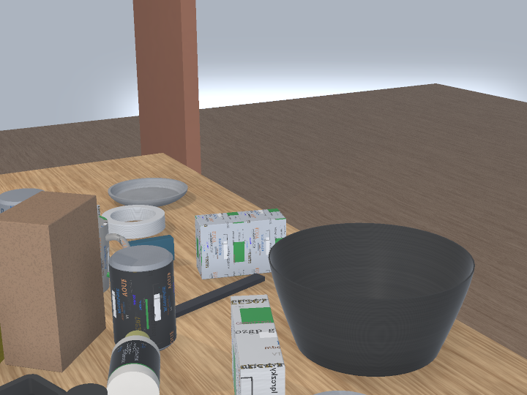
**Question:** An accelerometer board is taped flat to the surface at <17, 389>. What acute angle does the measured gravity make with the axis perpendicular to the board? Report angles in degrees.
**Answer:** 90 degrees.

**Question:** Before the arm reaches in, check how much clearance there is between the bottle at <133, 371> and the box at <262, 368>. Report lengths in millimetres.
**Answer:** 76 millimeters.

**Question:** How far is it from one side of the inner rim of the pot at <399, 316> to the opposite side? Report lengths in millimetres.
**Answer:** 232 millimeters.

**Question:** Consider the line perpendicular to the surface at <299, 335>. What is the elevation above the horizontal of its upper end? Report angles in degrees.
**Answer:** 20 degrees.

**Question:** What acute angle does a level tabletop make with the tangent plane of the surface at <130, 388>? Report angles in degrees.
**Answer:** 90 degrees.

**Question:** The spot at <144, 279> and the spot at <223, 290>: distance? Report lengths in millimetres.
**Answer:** 202 millimeters.

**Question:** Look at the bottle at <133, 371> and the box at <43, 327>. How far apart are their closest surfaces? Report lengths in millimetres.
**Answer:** 59 millimeters.

